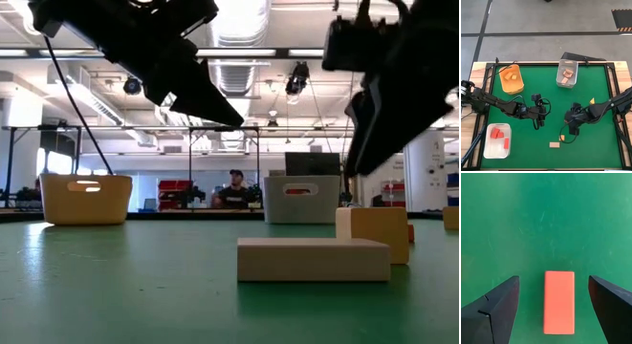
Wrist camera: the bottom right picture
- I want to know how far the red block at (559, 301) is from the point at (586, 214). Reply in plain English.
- Around 10.7 cm, point to point.
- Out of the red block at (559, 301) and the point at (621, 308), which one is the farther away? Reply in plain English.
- The red block at (559, 301) is the farther one.
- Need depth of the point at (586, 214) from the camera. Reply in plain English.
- Depth: 18.7 cm.
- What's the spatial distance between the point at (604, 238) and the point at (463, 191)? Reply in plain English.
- About 17.7 cm.
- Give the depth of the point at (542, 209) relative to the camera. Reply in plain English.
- I'd estimate 18.3 cm.
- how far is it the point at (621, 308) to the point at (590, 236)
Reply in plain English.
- Straight line: 12.4 cm.
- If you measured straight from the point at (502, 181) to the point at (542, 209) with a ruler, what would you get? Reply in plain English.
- That's roughly 6.0 cm.
